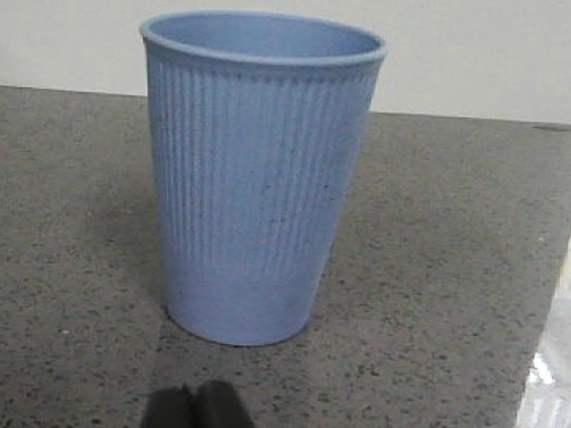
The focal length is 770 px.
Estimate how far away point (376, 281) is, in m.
0.336
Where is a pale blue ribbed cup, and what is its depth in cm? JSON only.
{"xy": [260, 178], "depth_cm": 24.2}
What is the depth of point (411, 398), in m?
0.260
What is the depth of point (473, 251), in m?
0.371
